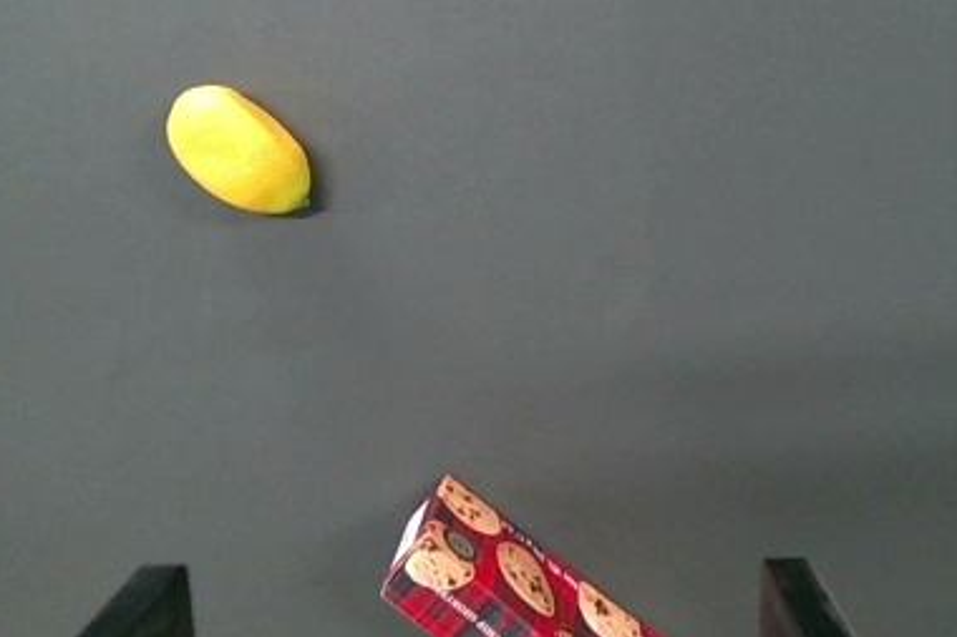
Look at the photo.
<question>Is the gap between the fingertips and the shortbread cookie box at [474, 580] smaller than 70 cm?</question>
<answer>yes</answer>
